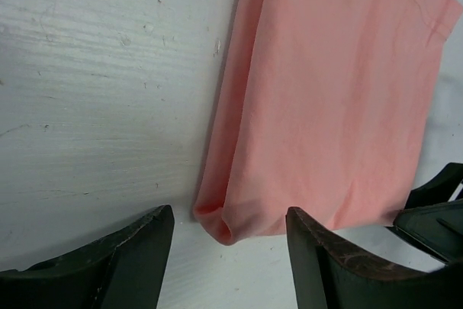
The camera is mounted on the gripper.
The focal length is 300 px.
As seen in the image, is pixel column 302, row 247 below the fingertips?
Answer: yes
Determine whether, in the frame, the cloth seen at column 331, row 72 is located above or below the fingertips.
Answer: above
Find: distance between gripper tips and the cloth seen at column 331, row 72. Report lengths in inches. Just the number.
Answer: 4.2
